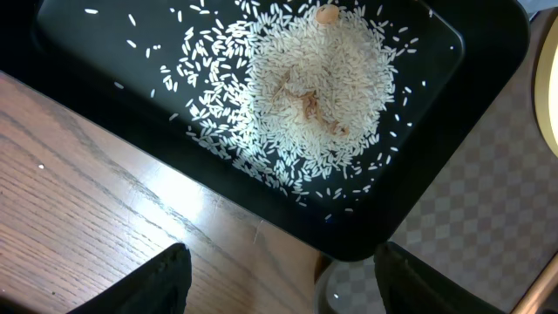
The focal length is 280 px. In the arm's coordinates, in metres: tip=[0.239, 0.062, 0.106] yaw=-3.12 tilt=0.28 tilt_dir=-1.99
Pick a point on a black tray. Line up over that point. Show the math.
Black tray: at (491, 24)
Spot straight below the gripper: (260, 171)
Offset right in the picture ≈ 0.144 m
Offset up in the picture ≈ 0.100 m
Picture right, in the arm's axes = (cos(yaw), sin(yaw)) = (cos(-3.12), sin(-3.12)) = (-1.000, -0.022)
Picture up, in the arm's axes = (-sin(yaw), cos(yaw)) = (0.022, -1.000)
Move = offset right × picture right + offset up × picture up = 0.144 × (-1.000, -0.022) + 0.100 × (0.022, -1.000) = (-0.142, -0.103) m
New position = tip + move = (0.239, 0.062) + (-0.142, -0.103) = (0.097, -0.041) m
Distance to move = √((-0.142)² + (-0.103)²) = 0.175 m
Lined up before moving (within 0.02 m)? 0.175 ≥ 0.02, so no
